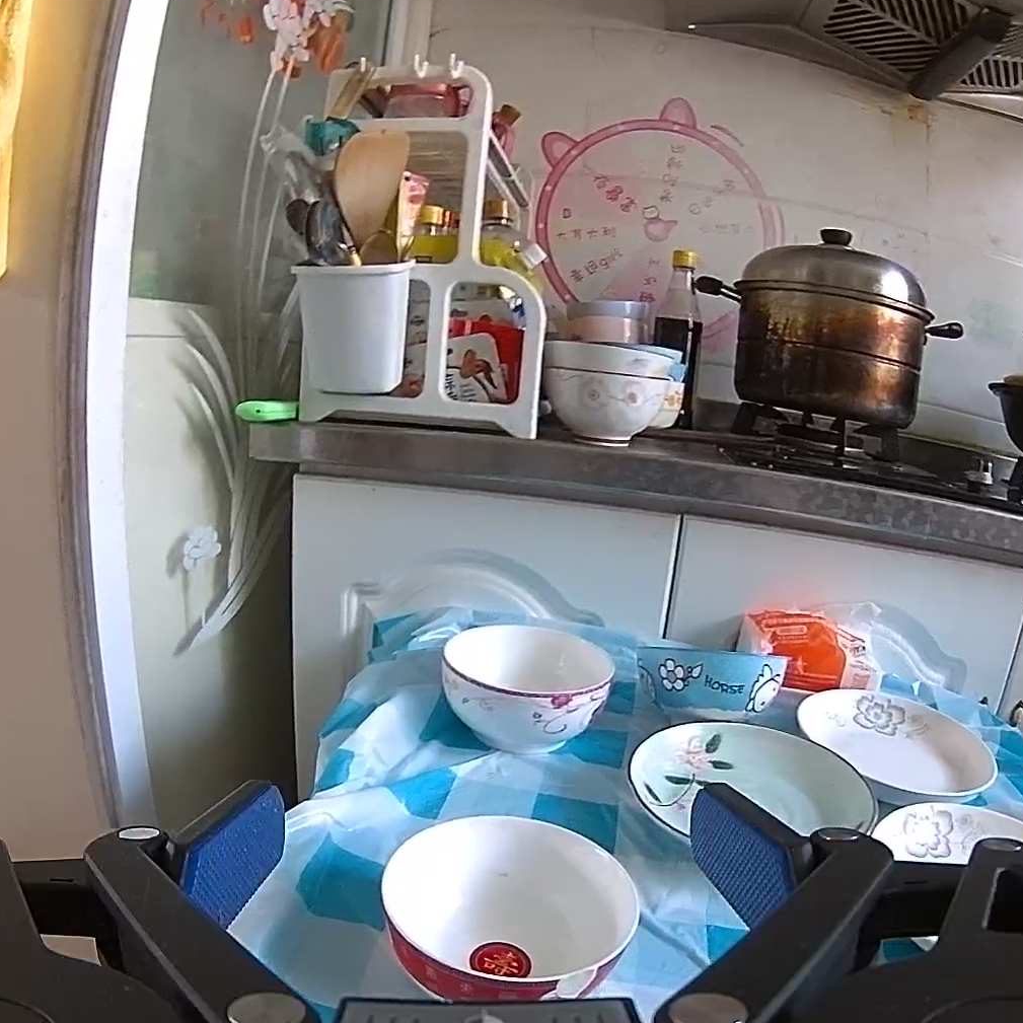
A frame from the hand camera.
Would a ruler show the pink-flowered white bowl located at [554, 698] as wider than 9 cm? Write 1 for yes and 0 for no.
1
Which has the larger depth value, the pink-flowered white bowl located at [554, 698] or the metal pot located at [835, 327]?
metal pot
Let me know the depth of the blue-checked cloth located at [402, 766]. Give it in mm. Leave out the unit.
499
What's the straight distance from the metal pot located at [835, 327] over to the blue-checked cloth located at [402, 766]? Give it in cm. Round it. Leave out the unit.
68
